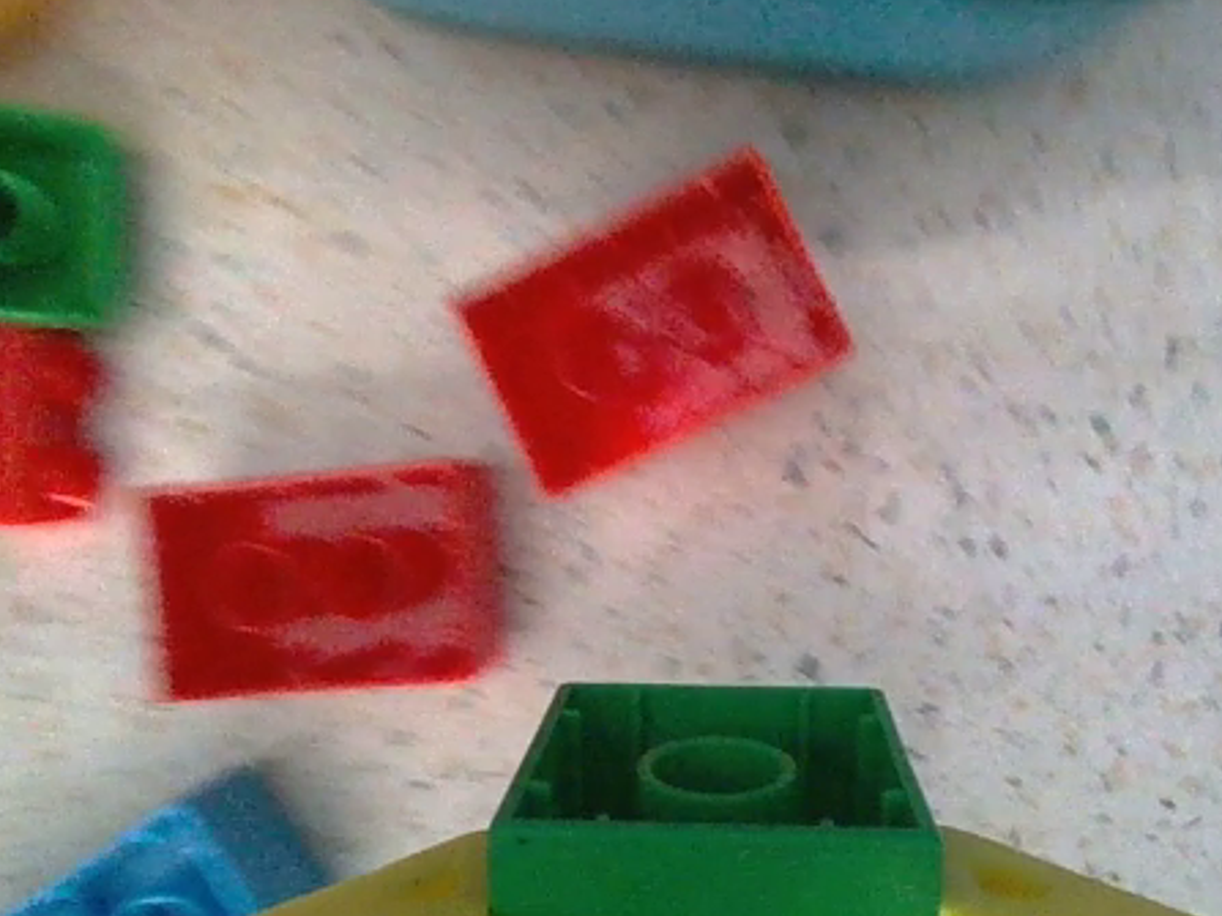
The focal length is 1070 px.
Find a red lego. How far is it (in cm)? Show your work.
Position in the image: (684, 315)
Edge pixels: (501, 396), (804, 250)
Apparent span = √((804 − 501)² + (396 − 250)²) = 336 px
Real span ≈ 4.6 cm
Depth = focal length × real span / apparent span = 1070 × 4.6 / 336 = 14.6 cm
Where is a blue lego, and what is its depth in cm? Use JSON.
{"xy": [217, 857], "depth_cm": 15.4}
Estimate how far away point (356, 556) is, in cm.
15.3
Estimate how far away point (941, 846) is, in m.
0.076
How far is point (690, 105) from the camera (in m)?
0.169
